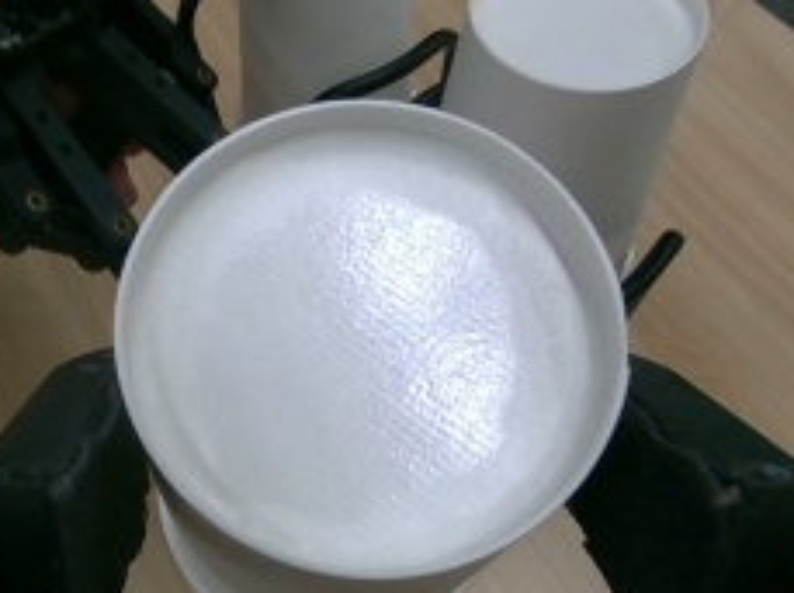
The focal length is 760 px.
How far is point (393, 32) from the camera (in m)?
0.259
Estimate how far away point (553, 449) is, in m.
0.081
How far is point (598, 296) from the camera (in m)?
0.085
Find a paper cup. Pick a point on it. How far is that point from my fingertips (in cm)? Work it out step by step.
Where the fingertips would meet: pixel (352, 404), depth ≈ 11.2 cm
Paper cup: pixel (372, 327), depth ≈ 8.6 cm
Ahead = object depth - fingertip depth = 8.6 - 11.2 = -2.6 cm
Right of the fingertips ≈ 0.0 cm
Down from the fingertips ≈ -1.0 cm
Distance = √(ahead² + right² + down²) = √((-2.6)² + 0.0² + (-1.0)²) = 2.8 cm
